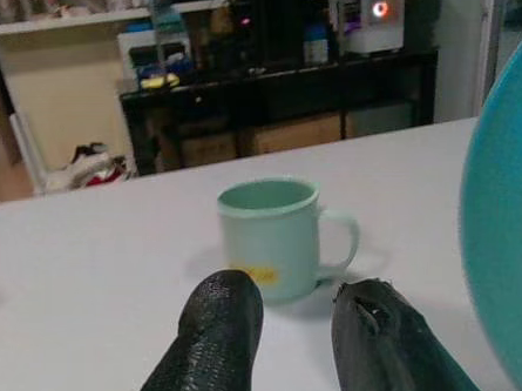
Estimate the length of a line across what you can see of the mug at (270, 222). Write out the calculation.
True size ≈ 11.2 cm
Opposite edges: (234, 184), (329, 282)
Size in pixels = √((329 − 234)² + (282 − 184)²) = 136 px
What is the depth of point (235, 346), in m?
0.073
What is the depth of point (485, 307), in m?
0.185
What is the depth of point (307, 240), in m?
0.364
